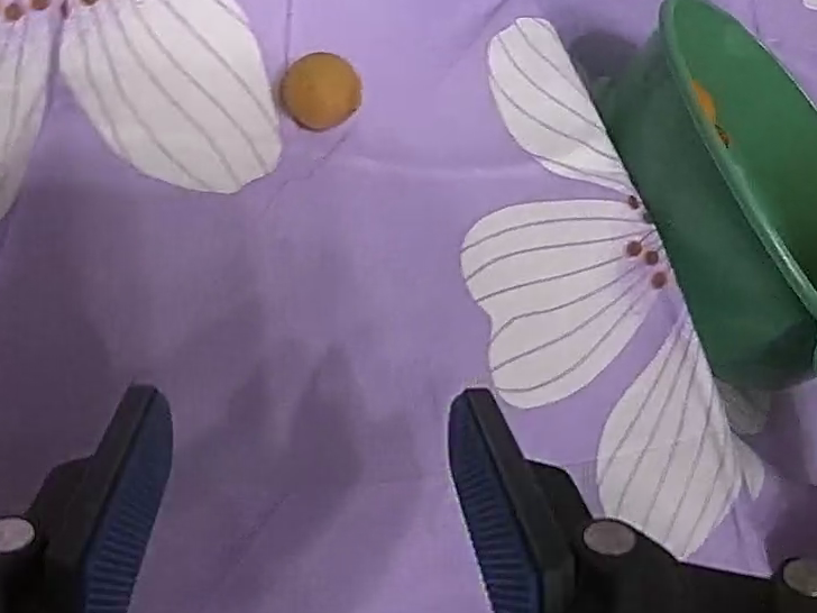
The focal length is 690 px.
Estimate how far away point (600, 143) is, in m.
0.259
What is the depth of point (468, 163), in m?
0.251
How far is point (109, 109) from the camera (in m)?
0.196
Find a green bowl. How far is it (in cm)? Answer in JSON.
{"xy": [743, 274], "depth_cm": 21.8}
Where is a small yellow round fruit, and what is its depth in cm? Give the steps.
Pixel: (319, 92)
Edges: (293, 119), (349, 62)
Span in pixels = sqrt((349 - 293)^2 + (119 - 62)^2) = 80 px
Physical span ≈ 2.6 cm
Distance from the camera = focal length * physical span / span in pixels = 690 * 2.6 / 80 = 22.4 cm
